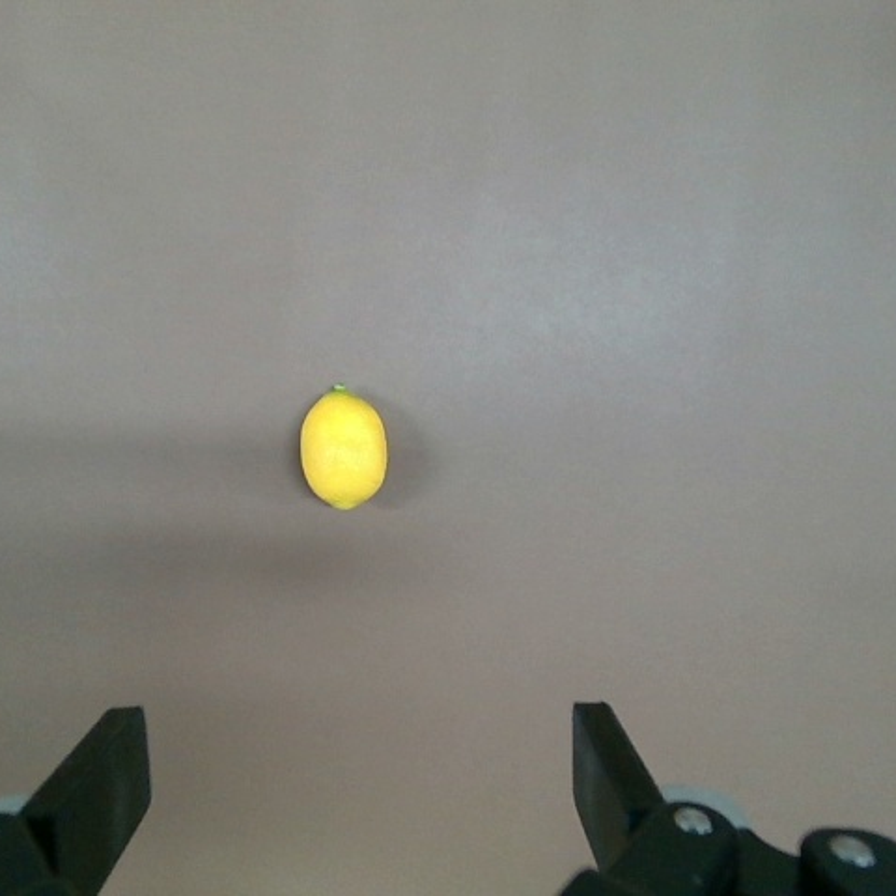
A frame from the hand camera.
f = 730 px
Q: Test item: indicate whether the yellow lemon located at (x=344, y=448) is located left or right of the gripper.
A: left
Q: Suppose you drive the end effector forward by 64 cm. Would you still come up short of the yellow lemon located at (x=344, y=448)?
A: Nope
Q: To aim straight at the yellow lemon located at (x=344, y=448), how far up or down in the tool frame should the gripper travel, in centimetres? Digits only. Positive means down.
A: -2.0
